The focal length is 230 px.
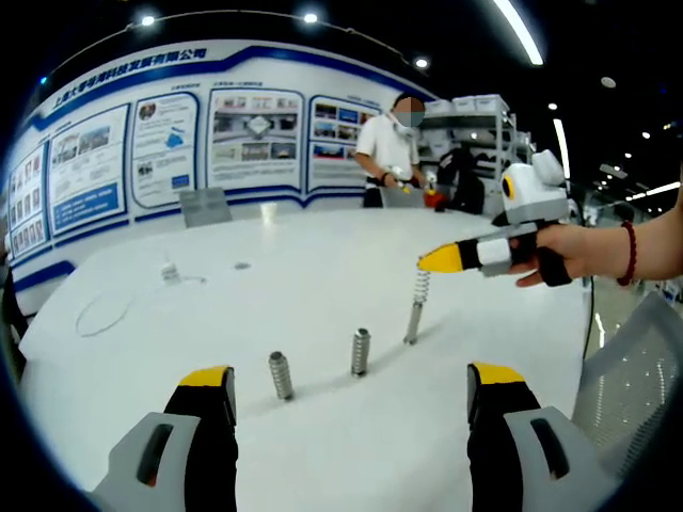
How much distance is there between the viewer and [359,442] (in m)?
0.143

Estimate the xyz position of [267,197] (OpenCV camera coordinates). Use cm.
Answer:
(-79.2, -63.2, 208.8)

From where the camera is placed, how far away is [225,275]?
42.2 cm

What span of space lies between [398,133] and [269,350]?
1569 millimetres

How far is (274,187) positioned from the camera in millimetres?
2092

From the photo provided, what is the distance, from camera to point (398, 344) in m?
0.264

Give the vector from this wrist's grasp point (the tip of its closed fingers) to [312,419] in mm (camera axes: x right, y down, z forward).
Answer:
(-34, 81, 47)

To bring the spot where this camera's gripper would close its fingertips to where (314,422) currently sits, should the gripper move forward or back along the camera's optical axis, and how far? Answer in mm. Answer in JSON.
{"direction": "forward", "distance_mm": 44}

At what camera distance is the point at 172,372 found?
178mm

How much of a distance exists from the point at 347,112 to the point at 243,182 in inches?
54.72

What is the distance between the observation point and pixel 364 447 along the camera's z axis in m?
0.138

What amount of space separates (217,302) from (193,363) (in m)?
0.142

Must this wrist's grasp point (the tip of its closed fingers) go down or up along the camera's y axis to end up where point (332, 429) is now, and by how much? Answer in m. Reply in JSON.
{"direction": "down", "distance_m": 0.085}

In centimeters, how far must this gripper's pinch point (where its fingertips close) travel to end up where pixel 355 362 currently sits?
10.3

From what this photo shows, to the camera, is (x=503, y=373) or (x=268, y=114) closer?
(x=503, y=373)

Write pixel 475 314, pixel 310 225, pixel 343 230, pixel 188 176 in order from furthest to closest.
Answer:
pixel 188 176 > pixel 310 225 > pixel 343 230 > pixel 475 314

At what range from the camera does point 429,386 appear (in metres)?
0.198

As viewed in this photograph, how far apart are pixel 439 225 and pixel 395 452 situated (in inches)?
38.99

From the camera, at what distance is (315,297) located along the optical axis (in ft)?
1.205

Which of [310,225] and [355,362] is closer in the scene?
[355,362]

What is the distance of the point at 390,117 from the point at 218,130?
1.494m

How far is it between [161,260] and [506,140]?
380.9 cm

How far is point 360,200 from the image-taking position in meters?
2.719

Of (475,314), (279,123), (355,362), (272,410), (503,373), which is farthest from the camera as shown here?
(279,123)

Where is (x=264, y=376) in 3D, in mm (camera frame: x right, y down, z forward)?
(-87, 121, 205)

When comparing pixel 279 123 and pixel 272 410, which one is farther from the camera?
pixel 279 123

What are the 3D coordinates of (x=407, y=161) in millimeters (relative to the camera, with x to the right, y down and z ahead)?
(423, -705, 1449)
